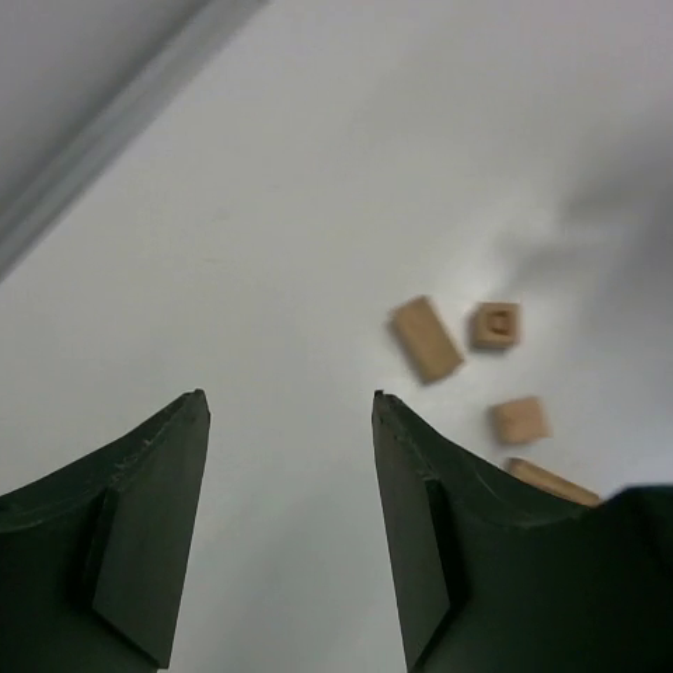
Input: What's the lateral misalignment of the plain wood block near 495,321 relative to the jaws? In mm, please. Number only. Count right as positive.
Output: +143
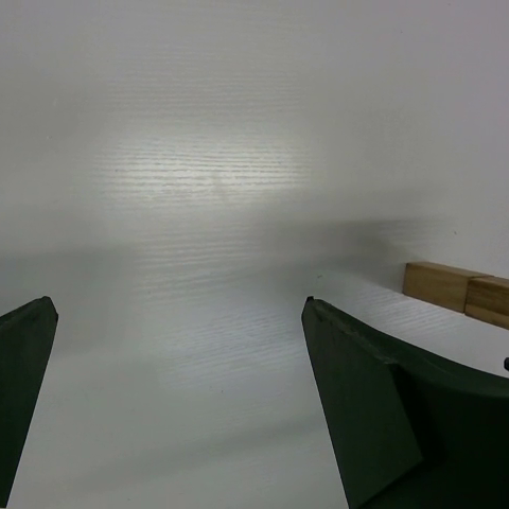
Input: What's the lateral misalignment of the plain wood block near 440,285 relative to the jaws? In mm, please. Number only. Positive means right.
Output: +207
